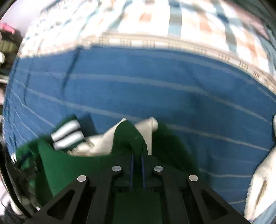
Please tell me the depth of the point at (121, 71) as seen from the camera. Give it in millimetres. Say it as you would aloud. Two hundred four millimetres
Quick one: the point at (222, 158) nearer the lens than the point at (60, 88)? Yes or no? Yes
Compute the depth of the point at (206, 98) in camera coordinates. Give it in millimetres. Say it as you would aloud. One hundred sixty-eight millimetres
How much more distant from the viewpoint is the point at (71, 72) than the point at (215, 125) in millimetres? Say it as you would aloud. Sixty-eight millimetres
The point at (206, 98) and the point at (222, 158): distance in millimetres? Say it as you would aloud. One hundred twenty-one millimetres
